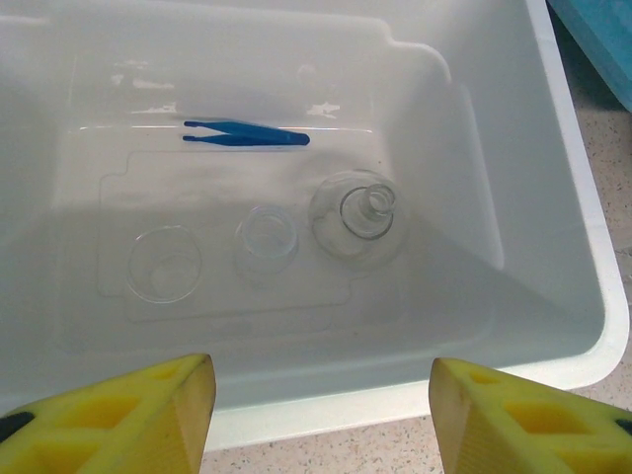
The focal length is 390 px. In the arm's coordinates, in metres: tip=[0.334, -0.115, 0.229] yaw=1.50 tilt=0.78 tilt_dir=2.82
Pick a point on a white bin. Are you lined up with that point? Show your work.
White bin: at (583, 296)
Where the gripper would land if lowered vertically: (256, 355)
Gap right in the image ≈ 0.136 m
Gap up in the image ≈ 0.029 m
Image right, in the arm's axes = (cos(yaw), sin(yaw)) = (cos(1.50), sin(1.50)) = (0.071, 0.997)
Image up, in the arm's axes = (-sin(yaw), cos(yaw)) = (-0.997, 0.071)
Move = gap right * image right + gap up * image up = 0.136 * (0.071, 0.997) + 0.029 * (-0.997, 0.071) = (-0.019, 0.138) m
Target = tip + move = (0.334, -0.115) + (-0.019, 0.138) = (0.315, 0.023) m
Length of the move = sqrt((-0.019)^2 + 0.138^2) = 0.139 m
Lined up (within 0.02 m)? 0.139 >= 0.02, so no
